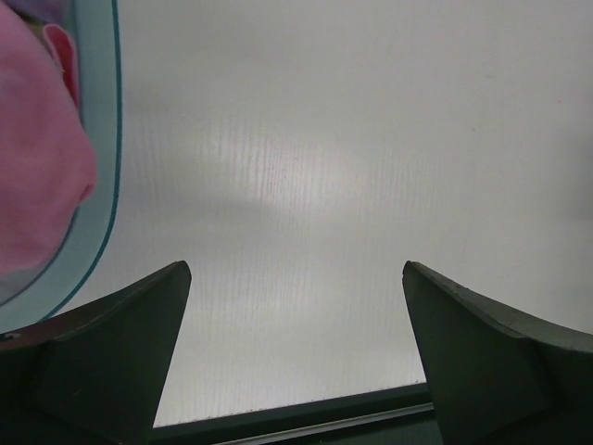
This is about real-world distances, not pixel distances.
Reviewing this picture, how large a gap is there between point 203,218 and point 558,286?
1.164 ft

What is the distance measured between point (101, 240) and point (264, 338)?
0.153m

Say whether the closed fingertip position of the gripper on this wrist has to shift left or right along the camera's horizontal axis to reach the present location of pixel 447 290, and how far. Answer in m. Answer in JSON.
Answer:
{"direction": "right", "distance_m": 0.046}

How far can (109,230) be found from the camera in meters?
0.145

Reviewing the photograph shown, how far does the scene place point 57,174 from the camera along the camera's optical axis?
132 millimetres

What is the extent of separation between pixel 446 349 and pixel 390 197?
18.1 cm

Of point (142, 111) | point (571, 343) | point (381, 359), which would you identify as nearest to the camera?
point (571, 343)

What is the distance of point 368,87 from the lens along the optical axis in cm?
25.3

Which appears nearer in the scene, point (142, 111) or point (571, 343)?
point (571, 343)

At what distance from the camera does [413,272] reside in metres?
0.138

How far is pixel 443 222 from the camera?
29.8cm

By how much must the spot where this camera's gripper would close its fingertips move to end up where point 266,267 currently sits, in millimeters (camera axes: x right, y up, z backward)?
(-21, -10, -105)

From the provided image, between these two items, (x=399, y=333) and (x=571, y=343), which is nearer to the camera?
(x=571, y=343)

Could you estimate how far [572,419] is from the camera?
0.200 ft

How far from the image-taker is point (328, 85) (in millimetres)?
243

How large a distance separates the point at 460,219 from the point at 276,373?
7.63 inches

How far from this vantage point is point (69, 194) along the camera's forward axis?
0.135 metres

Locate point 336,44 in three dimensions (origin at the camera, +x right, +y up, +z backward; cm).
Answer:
(2.5, 12.2, -23.9)

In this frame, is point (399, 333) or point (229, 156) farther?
point (399, 333)

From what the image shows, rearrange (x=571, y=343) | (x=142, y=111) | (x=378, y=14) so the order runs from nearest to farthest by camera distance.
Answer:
(x=571, y=343) → (x=142, y=111) → (x=378, y=14)

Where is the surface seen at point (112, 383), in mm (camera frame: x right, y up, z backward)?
(-46, -39, -90)

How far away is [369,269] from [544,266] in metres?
0.196

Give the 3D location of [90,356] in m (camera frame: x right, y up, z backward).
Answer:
(-0.047, -0.029, -0.080)

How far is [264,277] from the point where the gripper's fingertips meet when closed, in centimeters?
11.0

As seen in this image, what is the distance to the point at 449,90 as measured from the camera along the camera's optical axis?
10.83 inches

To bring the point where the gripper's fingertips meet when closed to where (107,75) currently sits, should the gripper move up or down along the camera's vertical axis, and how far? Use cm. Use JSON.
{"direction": "up", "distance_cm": 7.4}

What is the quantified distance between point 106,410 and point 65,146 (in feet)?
0.311
